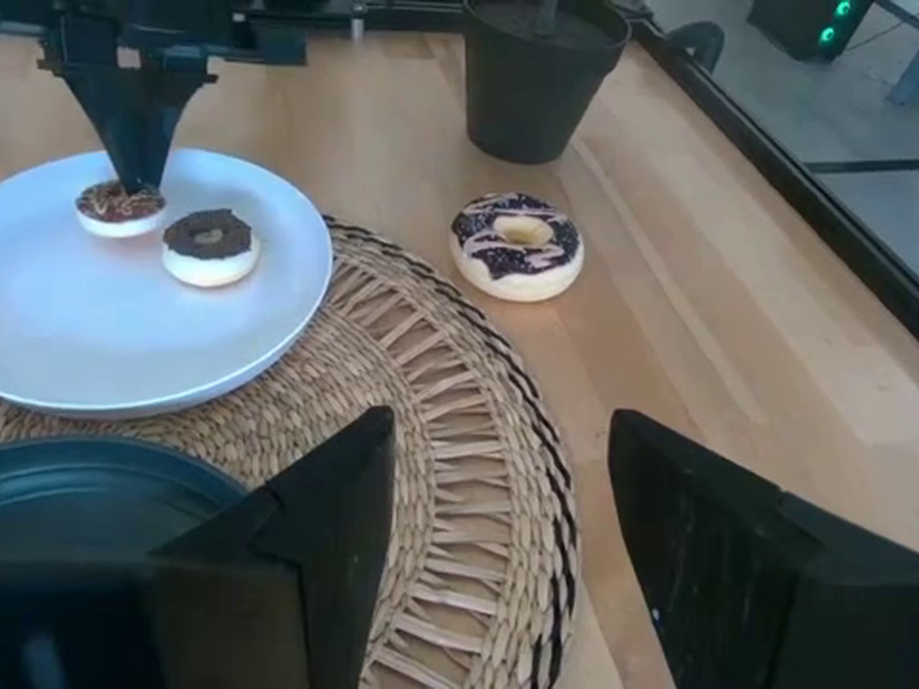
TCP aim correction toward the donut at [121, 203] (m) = 0.187 left / 0.010 up
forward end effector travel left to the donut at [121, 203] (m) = 0.242
